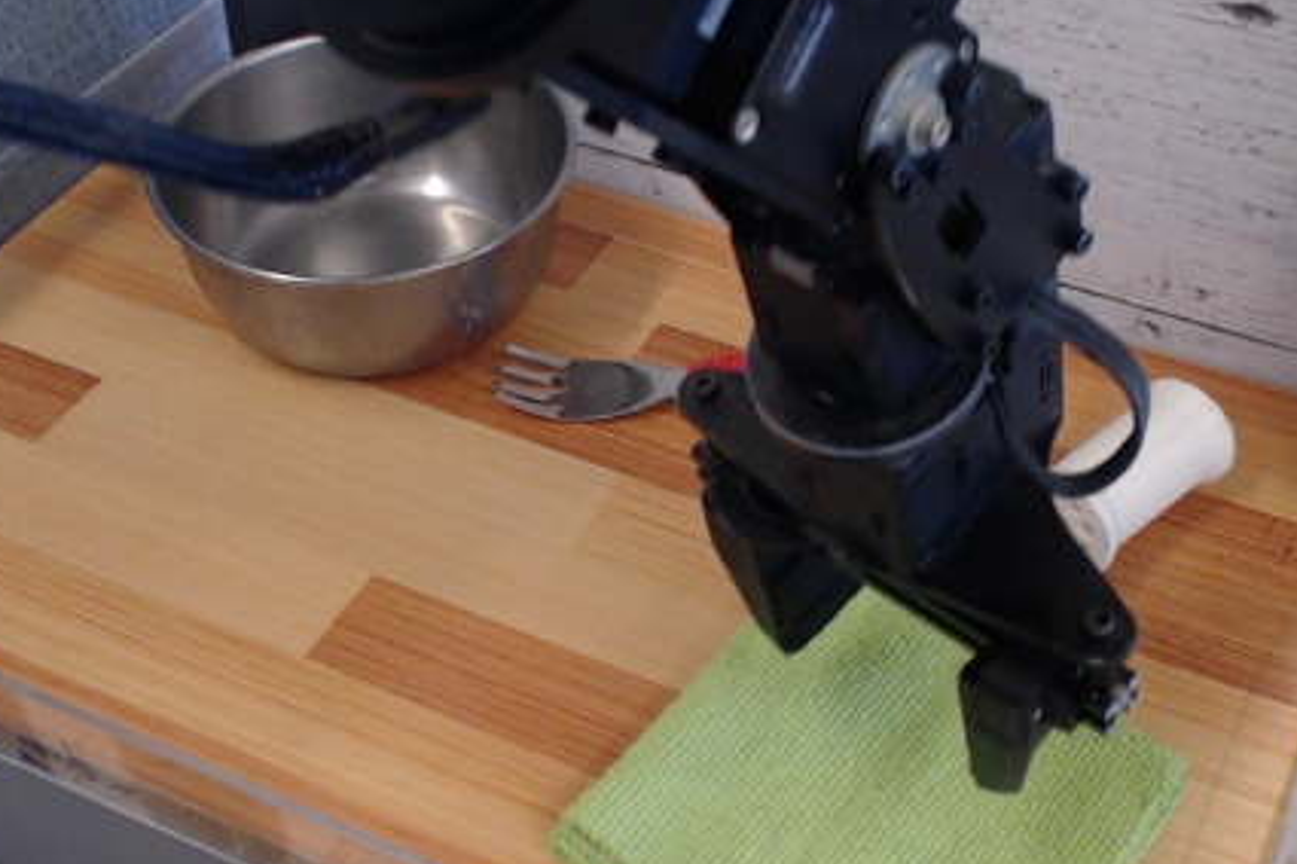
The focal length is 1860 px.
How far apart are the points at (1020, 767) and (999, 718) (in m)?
0.020
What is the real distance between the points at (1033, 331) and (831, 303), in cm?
5.5
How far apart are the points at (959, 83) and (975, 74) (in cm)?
0.3
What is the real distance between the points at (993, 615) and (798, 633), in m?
0.082
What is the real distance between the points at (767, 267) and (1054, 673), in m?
0.098
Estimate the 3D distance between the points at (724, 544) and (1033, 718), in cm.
7.5
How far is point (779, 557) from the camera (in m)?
0.374
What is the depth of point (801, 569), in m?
0.384
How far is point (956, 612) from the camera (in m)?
0.344
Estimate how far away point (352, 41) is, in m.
0.190
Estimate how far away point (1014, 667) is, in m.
0.331
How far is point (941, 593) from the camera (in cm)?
32.6
